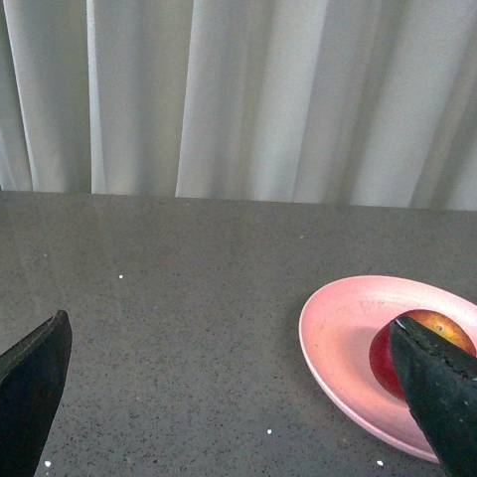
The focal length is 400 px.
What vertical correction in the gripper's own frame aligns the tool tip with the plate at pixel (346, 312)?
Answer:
Go 0.23 meters down.
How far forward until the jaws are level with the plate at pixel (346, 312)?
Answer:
0.28 meters or so.
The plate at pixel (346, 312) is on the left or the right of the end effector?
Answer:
Right!
